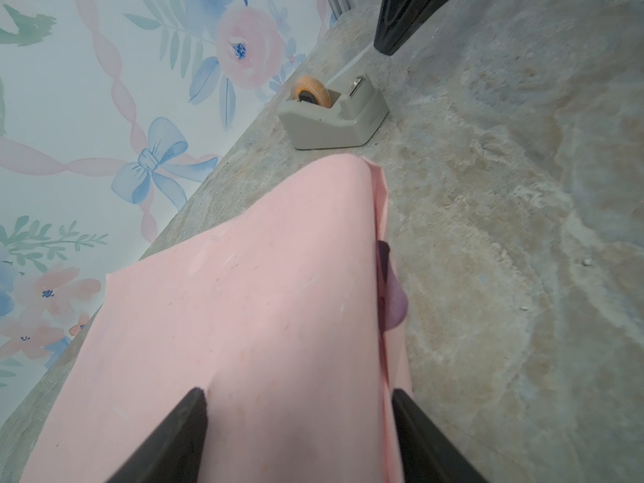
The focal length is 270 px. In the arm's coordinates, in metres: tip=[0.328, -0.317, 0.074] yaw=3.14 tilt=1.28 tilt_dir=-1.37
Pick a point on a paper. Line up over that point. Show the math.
Paper: at (238, 313)
Where the gripper would land: (297, 404)
Error right in the image ≈ -0.020 m
Error up in the image ≈ 0.032 m
Image right, in the arm's axes = (cos(yaw), sin(yaw)) = (cos(3.14), sin(3.14)) = (-1.000, 0.002)
Image up, in the arm's axes = (-sin(yaw), cos(yaw)) = (-0.002, -1.000)
Move = error right × image right + error up × image up = -0.020 × (-1.000, 0.002) + 0.032 × (-0.002, -1.000) = (0.020, -0.032) m
Goal = tip + move = (0.328, -0.317) + (0.020, -0.032) = (0.348, -0.349) m
Distance to move = √(0.020² + (-0.032)²) = 0.038 m
Already lined up (within 0.02 m)? 0.038 ≥ 0.02, so no
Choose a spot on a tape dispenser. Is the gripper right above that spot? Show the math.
Tape dispenser: at (333, 121)
Where the gripper would land: (297, 404)
Error right in the image ≈ 0.024 m
Error up in the image ≈ 0.244 m
Image right, in the arm's axes = (cos(yaw), sin(yaw)) = (cos(3.14), sin(3.14)) = (-1.000, 0.002)
Image up, in the arm's axes = (-sin(yaw), cos(yaw)) = (-0.002, -1.000)
Move = error right × image right + error up × image up = 0.024 × (-1.000, 0.002) + 0.244 × (-0.002, -1.000) = (-0.024, -0.244) m
Goal = tip + move = (0.328, -0.317) + (-0.024, -0.244) = (0.304, -0.561) m
Distance to move = √((-0.024)² + (-0.244)²) = 0.245 m
Lined up (within 0.02 m)? 0.245 ≥ 0.02, so no
